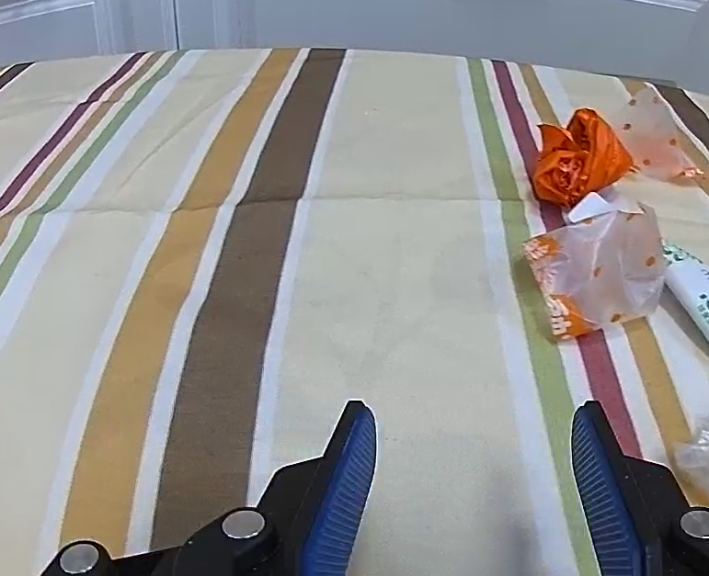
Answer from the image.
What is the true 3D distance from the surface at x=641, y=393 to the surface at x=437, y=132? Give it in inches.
7.8 inches
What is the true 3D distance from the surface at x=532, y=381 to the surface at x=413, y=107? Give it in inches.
8.6 inches
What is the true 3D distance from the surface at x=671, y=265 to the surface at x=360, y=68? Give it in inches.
10.9 inches
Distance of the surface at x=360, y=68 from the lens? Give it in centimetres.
39.9 centimetres
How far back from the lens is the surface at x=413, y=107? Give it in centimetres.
34.9 centimetres
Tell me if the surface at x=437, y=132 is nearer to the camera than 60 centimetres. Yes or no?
Yes
